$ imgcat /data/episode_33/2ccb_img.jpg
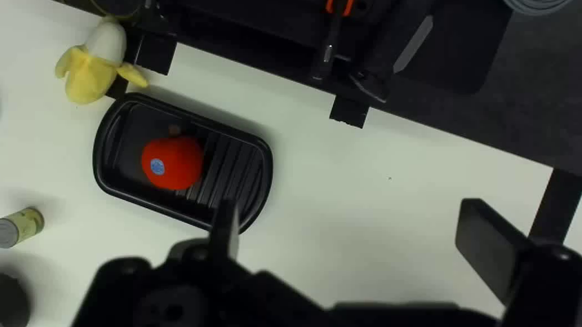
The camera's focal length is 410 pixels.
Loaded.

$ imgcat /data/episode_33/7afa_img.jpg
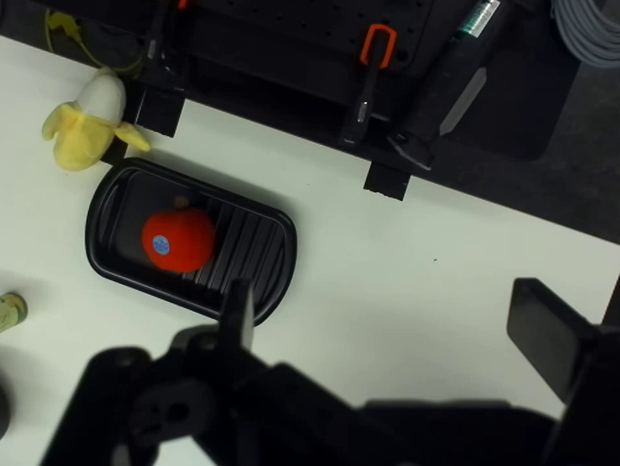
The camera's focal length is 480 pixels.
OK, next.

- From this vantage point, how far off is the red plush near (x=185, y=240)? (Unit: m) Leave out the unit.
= 0.517
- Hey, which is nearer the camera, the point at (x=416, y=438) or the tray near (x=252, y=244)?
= point at (x=416, y=438)
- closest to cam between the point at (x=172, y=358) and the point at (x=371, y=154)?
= point at (x=172, y=358)
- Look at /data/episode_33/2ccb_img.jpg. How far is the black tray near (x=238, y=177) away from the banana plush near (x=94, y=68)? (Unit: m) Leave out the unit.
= 0.245
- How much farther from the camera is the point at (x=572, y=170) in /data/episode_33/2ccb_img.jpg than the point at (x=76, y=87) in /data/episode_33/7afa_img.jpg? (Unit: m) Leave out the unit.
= 0.815
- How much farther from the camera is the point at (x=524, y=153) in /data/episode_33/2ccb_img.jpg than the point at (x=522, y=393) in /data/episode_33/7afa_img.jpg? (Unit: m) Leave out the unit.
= 0.767
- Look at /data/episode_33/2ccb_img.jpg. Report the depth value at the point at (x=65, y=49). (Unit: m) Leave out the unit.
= 0.568
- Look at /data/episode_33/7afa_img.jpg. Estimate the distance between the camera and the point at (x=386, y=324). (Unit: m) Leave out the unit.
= 0.602
